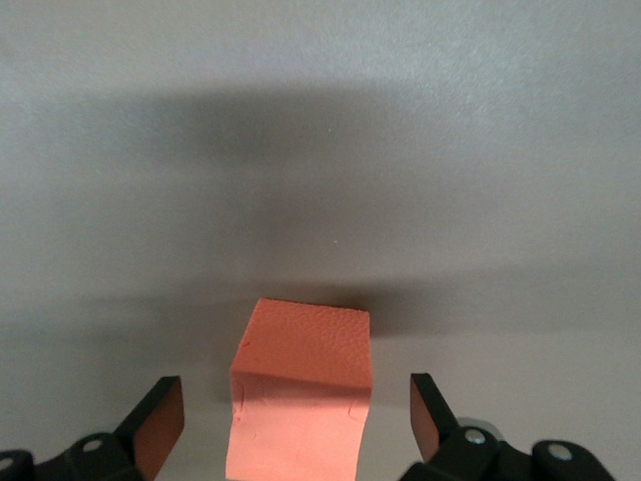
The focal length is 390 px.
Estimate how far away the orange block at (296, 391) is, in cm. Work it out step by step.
Actual size ~ 5.4 cm
Endpoints: (231, 388), (369, 395)
Size in the image = sqrt((369 - 231)**2 + (395 - 388)**2) = 138 px
Depth = focal length * actual size / size in the image = 390 * 5.4 / 138 = 15.3 cm
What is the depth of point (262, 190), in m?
0.19
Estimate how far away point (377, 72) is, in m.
0.17
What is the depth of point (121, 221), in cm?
19.7
